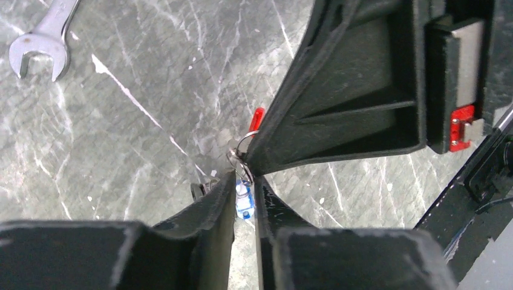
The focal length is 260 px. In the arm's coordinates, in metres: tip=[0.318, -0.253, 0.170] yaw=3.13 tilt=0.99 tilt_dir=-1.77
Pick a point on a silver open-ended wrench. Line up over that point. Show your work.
Silver open-ended wrench: pixel (42, 39)
Going straight down, the gripper lands at: (214, 171)
Offset right in the image ≈ -0.170 m
Offset up in the image ≈ 0.127 m
Image right, in the arm's axes = (cos(yaw), sin(yaw)) = (cos(3.13), sin(3.13)) = (-1.000, 0.012)
Image up, in the arm's axes = (-sin(yaw), cos(yaw)) = (-0.012, -1.000)
Move = offset right × image right + offset up × image up = -0.170 × (-1.000, 0.012) + 0.127 × (-0.012, -1.000) = (0.168, -0.129) m
New position = tip + move = (0.318, -0.253) + (0.168, -0.129) = (0.486, -0.382) m
Length of the move = √(0.168² + (-0.129)²) = 0.212 m
Lined up to begin with (within 0.02 m)? 0.212 ≥ 0.02, so no
